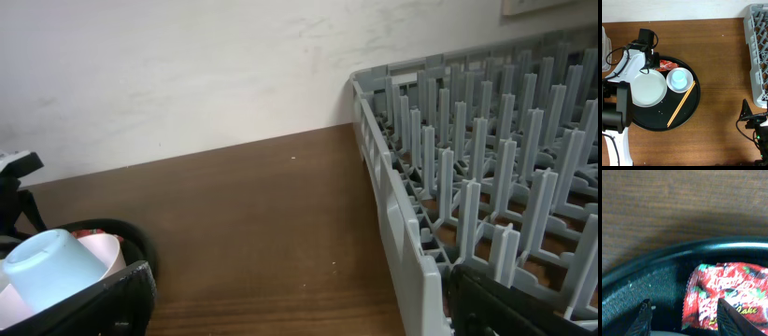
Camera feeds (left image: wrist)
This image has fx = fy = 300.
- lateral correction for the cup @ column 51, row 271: Left: 23.6 cm.
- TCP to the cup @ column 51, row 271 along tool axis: 14.7 cm.
